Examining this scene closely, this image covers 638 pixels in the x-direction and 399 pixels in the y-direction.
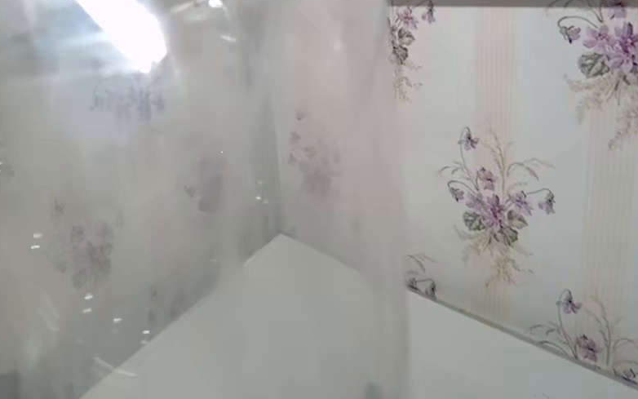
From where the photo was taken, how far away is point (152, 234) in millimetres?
137

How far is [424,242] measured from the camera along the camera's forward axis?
2.513ft

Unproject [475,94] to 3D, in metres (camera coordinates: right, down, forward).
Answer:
(0.164, -0.112, 0.644)

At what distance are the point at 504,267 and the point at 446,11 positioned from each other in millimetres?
279

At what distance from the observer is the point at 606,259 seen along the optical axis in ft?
2.093

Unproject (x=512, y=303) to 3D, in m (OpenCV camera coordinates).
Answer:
(0.209, 0.102, 0.720)

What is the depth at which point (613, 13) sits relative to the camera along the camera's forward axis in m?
0.539

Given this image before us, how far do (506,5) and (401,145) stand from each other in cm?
20.3

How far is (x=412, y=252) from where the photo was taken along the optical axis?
0.783 m

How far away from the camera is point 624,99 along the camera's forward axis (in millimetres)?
566

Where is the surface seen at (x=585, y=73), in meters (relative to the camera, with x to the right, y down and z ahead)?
(0.243, -0.116, 0.575)

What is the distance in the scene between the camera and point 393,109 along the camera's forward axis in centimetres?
70.9

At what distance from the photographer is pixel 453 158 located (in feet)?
2.270

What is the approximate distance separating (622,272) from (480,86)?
0.690 ft

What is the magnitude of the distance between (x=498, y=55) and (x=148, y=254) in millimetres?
550

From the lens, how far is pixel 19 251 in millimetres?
110

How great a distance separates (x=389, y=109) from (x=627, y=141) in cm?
23.6
